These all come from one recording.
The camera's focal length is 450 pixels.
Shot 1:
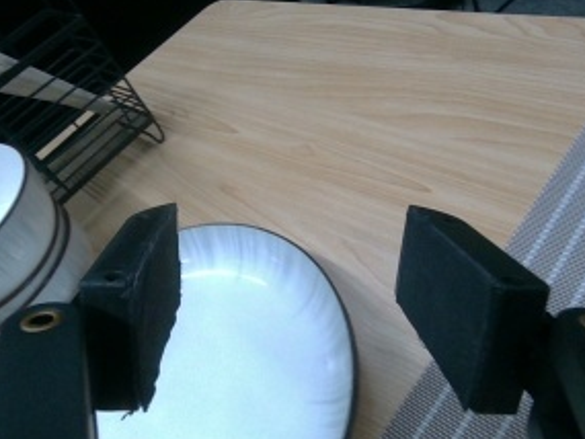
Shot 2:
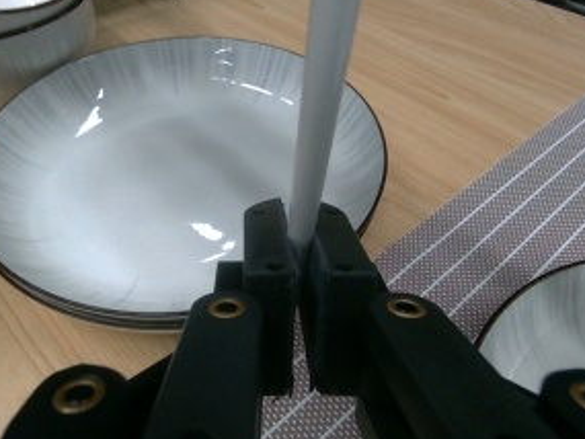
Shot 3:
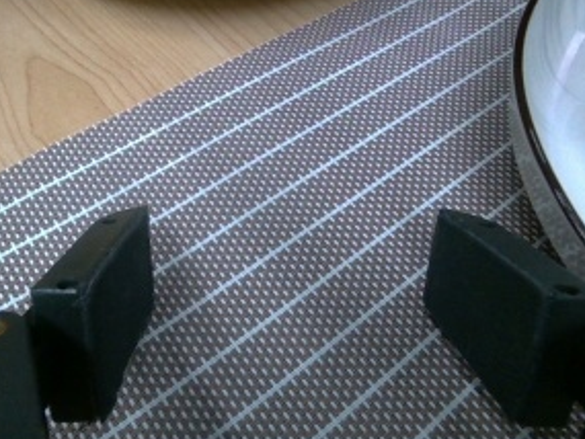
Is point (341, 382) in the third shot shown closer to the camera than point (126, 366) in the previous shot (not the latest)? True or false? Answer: True
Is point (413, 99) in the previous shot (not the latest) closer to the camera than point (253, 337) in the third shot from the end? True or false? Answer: False
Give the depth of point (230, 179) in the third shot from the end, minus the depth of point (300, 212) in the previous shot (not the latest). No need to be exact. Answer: 26 cm
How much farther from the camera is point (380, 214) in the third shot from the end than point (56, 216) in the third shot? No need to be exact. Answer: 18 cm
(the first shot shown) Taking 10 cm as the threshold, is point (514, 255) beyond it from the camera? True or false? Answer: True
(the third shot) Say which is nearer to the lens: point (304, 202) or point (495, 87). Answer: Point (304, 202)
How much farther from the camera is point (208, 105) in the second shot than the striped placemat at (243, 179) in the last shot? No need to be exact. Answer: 13 cm
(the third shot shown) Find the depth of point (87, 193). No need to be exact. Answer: 11 cm
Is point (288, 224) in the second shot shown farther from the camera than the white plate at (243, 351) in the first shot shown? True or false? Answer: False
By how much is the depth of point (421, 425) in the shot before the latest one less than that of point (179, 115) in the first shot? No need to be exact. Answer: 38 cm
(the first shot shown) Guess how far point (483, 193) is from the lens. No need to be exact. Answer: 28 cm
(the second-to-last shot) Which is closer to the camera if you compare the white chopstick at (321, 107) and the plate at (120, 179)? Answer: The white chopstick
